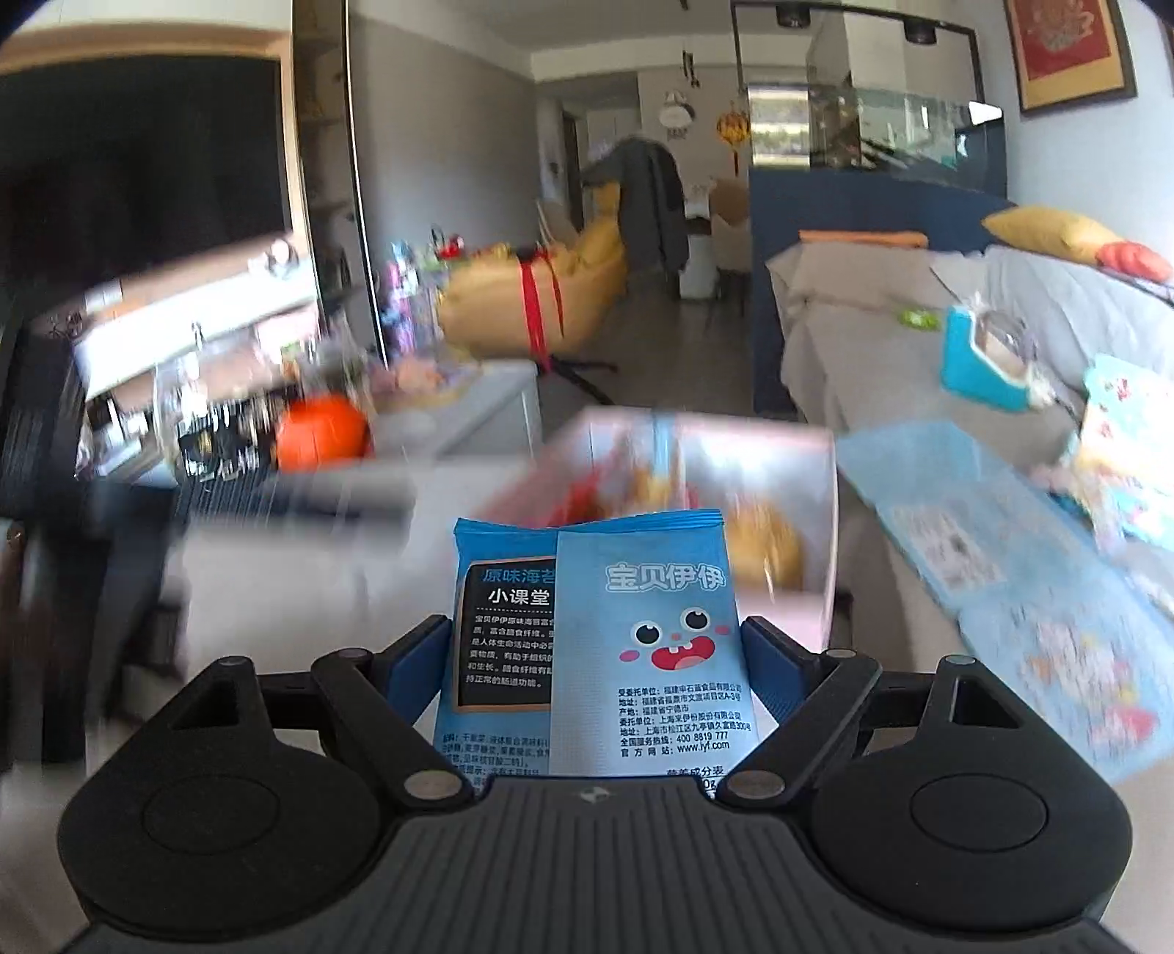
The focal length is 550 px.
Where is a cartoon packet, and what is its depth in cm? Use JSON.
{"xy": [650, 687], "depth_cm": 11.8}
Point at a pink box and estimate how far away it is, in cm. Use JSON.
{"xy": [776, 461], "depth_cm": 36.1}
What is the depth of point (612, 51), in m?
3.937
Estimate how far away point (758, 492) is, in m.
0.358
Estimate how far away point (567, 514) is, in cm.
30.6
